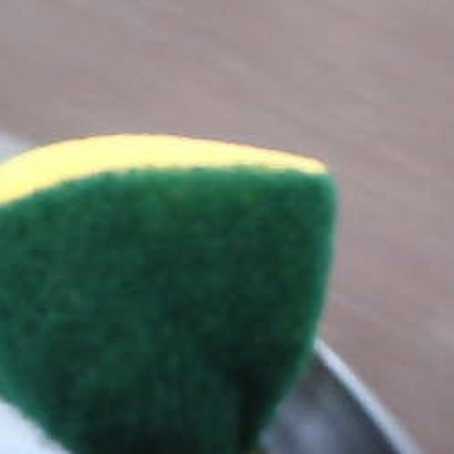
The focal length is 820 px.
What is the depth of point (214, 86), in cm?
46.3
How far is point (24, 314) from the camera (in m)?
0.09
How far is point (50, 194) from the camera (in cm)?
9.0
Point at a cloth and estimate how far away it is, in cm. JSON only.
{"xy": [137, 321], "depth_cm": 9.2}
